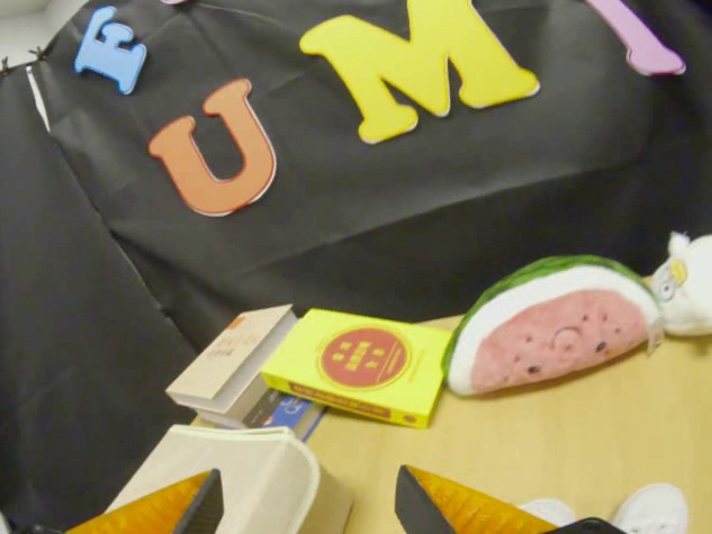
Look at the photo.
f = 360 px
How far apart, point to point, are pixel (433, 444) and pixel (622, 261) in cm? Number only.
51.0

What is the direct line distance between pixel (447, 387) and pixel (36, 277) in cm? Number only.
100.0

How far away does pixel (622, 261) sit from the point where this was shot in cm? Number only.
53.9

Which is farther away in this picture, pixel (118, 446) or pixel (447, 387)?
pixel (118, 446)

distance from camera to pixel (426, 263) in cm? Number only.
67.9

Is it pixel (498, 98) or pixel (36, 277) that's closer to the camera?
pixel (498, 98)

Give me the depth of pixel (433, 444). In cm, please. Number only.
38.3

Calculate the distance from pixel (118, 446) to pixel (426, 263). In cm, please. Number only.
97.0

